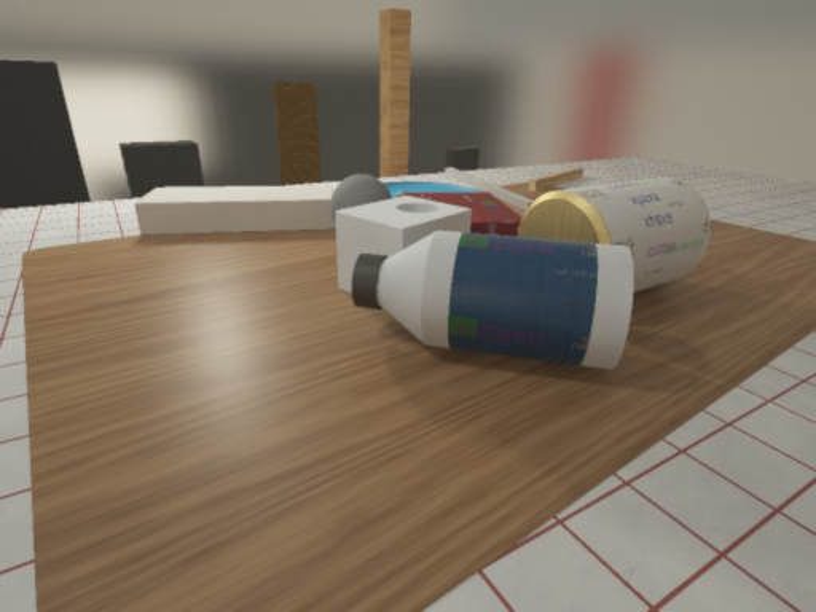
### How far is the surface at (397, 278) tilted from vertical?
26 deg

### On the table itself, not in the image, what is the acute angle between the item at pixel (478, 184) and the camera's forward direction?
18 deg

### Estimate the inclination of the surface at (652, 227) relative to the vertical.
30 deg

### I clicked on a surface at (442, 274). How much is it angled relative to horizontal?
54 deg

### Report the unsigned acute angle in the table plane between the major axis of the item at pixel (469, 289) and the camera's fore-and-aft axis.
77 deg

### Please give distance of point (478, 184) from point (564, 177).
15.0cm

